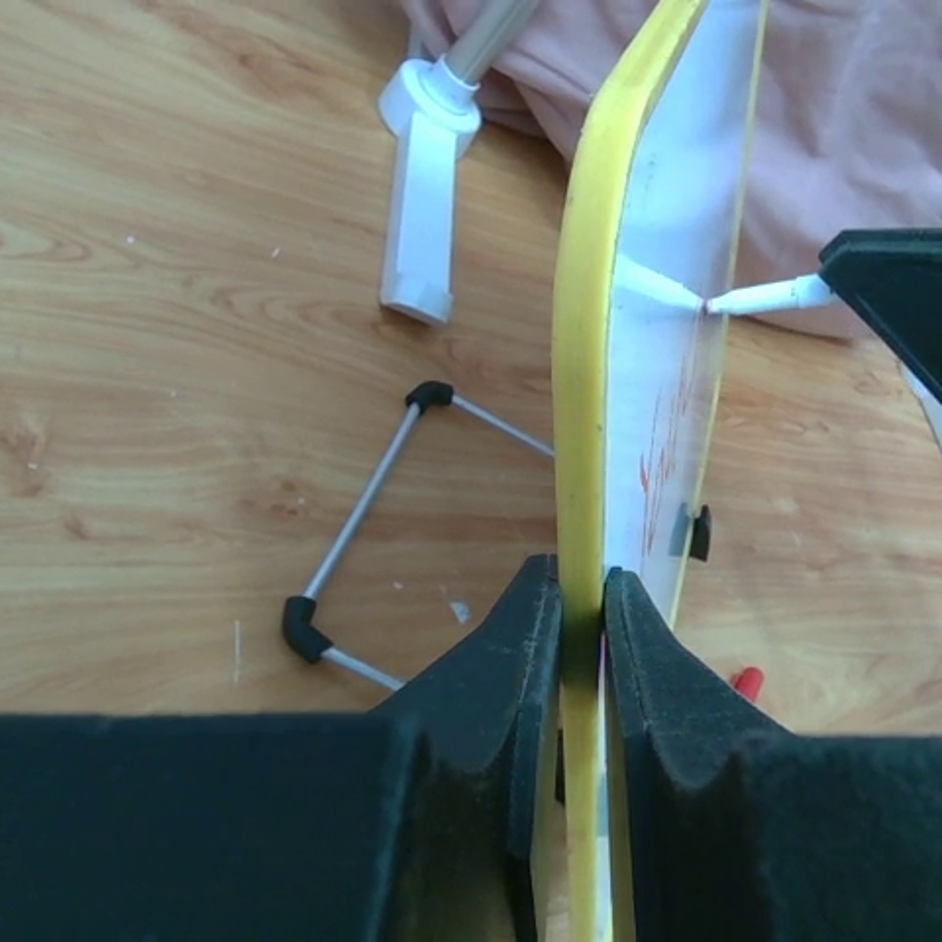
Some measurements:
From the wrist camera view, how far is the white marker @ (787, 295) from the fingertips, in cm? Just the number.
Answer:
15.2
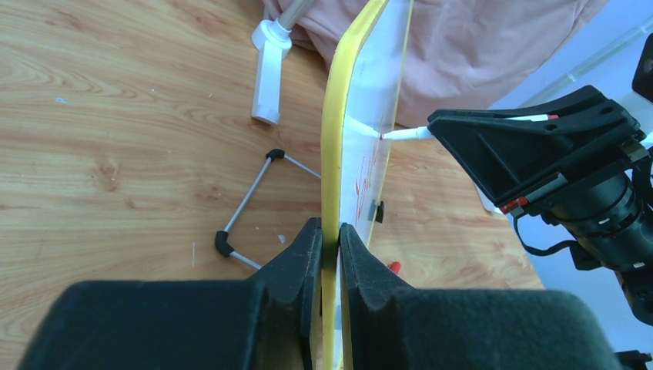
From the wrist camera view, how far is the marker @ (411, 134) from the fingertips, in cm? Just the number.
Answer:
14.2
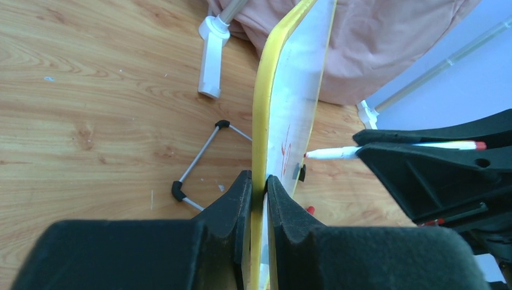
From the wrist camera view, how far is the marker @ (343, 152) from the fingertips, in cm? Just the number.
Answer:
7.9
